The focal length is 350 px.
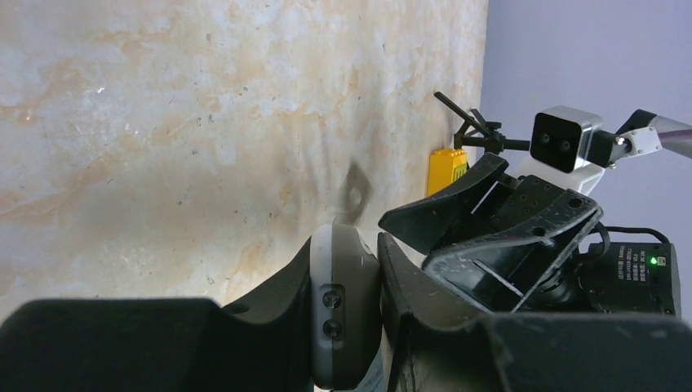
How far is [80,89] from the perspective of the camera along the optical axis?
0.13 m

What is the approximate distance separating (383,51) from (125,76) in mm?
225

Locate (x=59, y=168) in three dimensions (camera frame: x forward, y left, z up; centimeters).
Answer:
(12.9, 10.8, 1.0)

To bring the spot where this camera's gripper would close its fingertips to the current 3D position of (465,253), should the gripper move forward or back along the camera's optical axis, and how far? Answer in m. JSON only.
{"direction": "forward", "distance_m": 0.063}

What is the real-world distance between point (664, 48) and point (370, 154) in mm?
520

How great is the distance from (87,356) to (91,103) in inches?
5.43

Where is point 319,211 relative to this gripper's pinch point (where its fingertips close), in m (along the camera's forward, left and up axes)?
(0.122, 0.025, 0.007)

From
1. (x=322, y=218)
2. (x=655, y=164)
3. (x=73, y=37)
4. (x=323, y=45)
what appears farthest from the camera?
(x=655, y=164)

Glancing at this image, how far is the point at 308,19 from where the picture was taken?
0.749 ft

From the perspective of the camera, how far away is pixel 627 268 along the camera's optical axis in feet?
0.87

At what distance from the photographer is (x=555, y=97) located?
61.4 cm

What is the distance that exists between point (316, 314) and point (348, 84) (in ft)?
0.72

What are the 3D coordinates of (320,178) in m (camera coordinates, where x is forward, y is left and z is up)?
(0.266, 0.024, 0.013)

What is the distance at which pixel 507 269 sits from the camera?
23.7 centimetres

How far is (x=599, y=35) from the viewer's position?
55.5 centimetres

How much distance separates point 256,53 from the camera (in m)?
0.20

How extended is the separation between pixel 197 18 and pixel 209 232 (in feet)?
0.35

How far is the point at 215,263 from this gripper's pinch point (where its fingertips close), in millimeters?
91

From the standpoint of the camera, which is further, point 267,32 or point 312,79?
point 312,79

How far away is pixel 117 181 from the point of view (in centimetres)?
14.7

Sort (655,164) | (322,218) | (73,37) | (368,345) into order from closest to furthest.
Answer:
(368,345)
(73,37)
(322,218)
(655,164)

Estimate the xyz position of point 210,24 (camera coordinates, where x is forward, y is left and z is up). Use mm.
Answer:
(170, 69, 83)

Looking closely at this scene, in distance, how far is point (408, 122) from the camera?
0.38 meters

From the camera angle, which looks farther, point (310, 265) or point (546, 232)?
point (546, 232)

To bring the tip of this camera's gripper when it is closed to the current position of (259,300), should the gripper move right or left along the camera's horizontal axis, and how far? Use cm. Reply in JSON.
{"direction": "left", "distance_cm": 2.1}

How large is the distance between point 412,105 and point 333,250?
1.044 ft

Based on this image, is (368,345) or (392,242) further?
(392,242)
